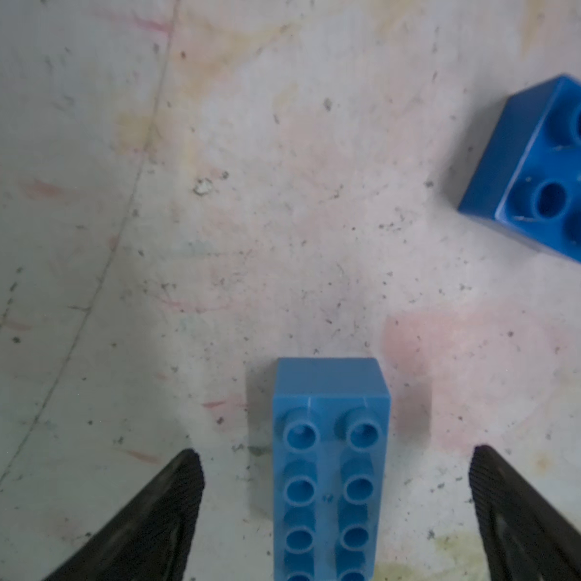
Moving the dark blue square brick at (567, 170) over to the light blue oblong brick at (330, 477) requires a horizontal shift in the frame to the left.
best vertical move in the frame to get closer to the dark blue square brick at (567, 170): up
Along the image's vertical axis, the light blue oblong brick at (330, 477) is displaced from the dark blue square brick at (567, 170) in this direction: down.
